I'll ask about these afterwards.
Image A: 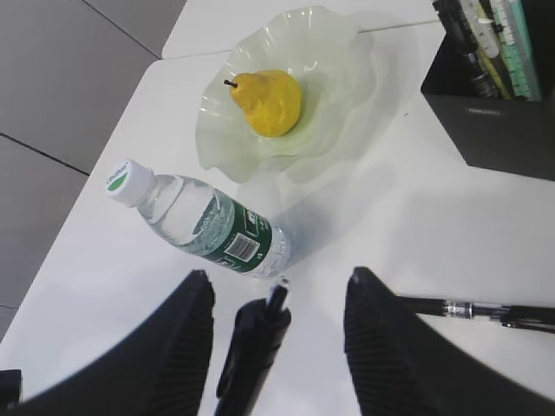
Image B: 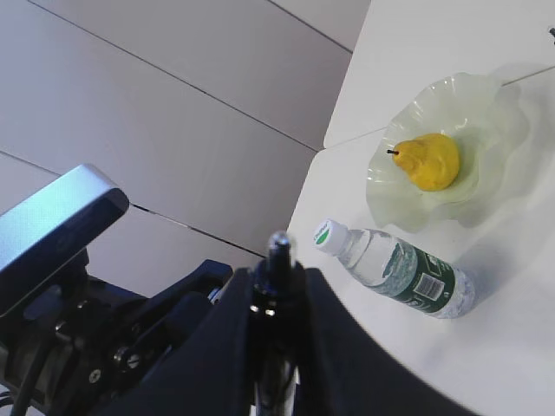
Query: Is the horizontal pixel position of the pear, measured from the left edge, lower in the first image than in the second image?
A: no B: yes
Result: B: yes
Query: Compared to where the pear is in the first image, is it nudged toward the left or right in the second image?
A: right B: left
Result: A: right
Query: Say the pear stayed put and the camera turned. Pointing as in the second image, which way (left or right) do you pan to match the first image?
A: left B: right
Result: B: right
